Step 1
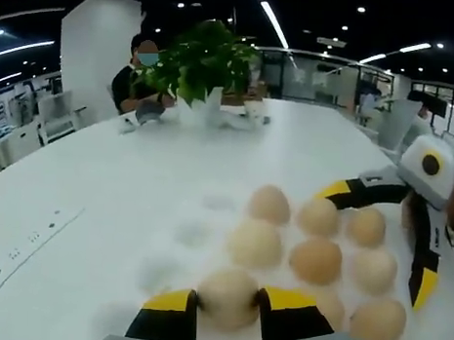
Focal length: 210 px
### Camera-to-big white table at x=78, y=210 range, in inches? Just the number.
9.5

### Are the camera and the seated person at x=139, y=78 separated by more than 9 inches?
yes

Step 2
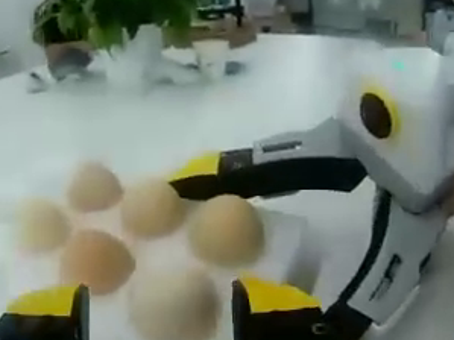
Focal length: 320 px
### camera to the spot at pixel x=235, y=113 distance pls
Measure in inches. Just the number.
18.8

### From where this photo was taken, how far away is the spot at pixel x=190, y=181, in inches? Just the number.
8.3

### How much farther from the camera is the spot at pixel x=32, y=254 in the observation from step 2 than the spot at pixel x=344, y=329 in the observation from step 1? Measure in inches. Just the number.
3.0

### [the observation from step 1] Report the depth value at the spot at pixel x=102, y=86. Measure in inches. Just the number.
94.5

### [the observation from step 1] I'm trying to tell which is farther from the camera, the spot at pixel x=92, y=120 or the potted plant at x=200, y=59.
spot at pixel x=92, y=120

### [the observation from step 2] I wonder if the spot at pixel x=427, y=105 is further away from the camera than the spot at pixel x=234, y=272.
no

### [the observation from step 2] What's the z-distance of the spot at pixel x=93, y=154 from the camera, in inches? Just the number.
13.9

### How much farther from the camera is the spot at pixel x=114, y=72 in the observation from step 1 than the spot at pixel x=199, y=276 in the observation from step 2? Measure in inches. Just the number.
94.1

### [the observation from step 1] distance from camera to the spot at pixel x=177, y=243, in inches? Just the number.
6.3

